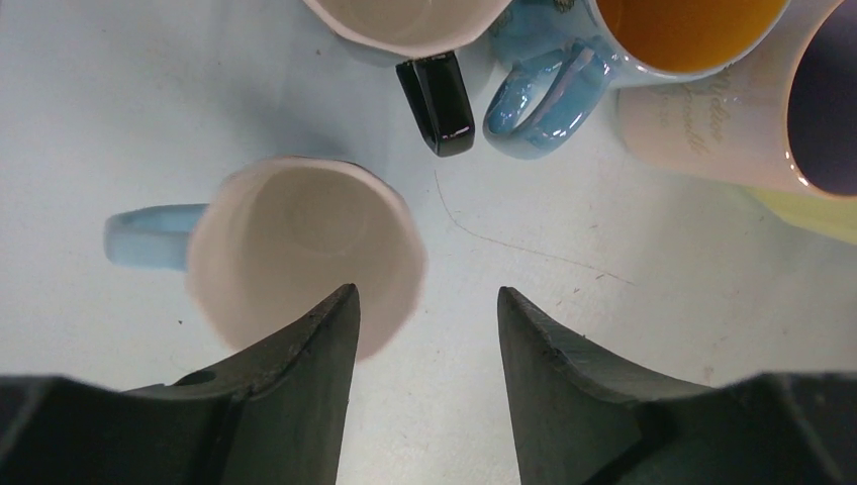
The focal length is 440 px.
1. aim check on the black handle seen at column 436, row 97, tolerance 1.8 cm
No
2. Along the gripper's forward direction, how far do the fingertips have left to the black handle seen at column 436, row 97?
Approx. 0.057 m.
